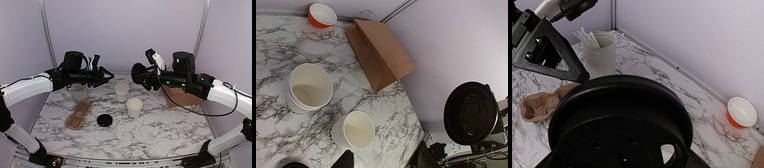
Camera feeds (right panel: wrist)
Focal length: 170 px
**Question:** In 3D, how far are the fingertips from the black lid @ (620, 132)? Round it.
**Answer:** 3 cm

